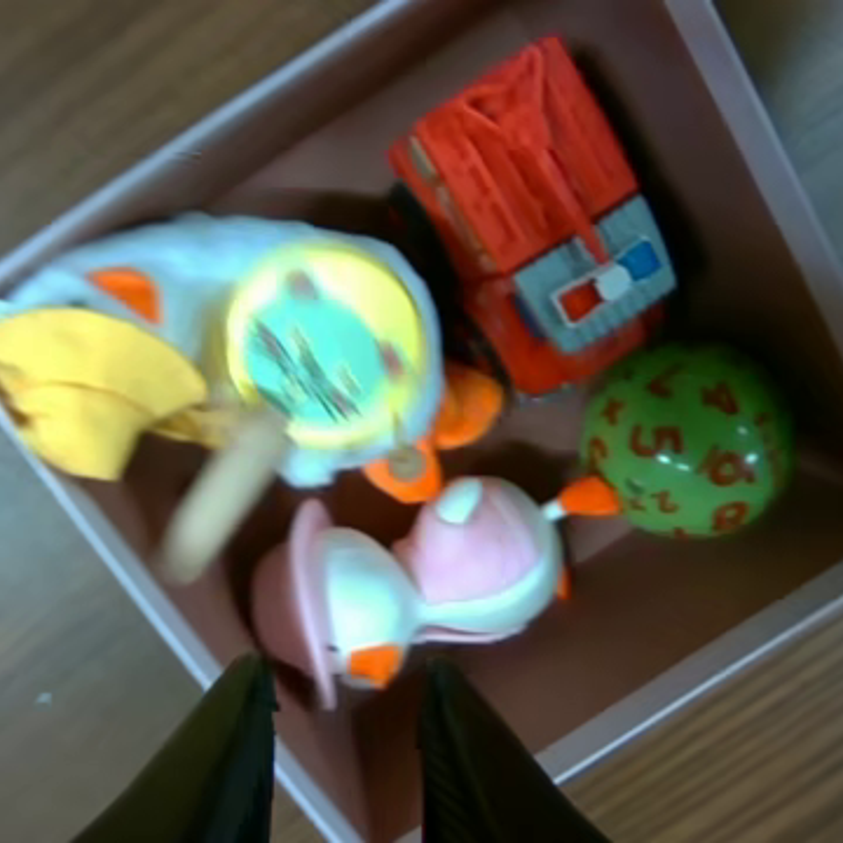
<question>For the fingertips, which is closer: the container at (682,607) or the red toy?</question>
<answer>red toy</answer>
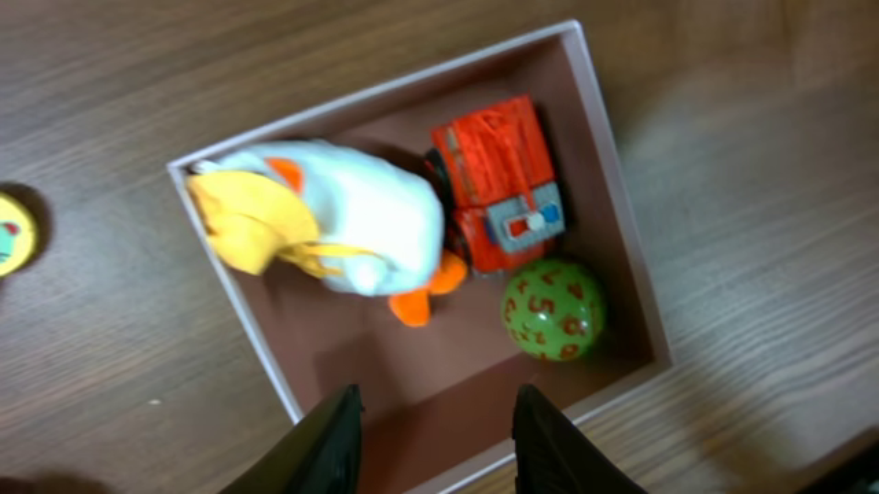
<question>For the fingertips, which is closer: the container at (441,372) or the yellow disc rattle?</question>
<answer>container</answer>
